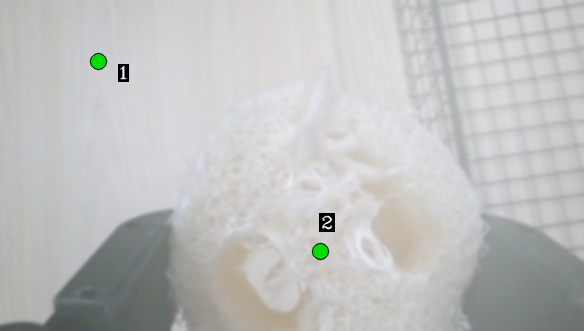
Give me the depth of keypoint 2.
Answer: 77 millimeters
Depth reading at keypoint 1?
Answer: 287 millimeters
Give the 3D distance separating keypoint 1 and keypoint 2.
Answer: 253 millimeters
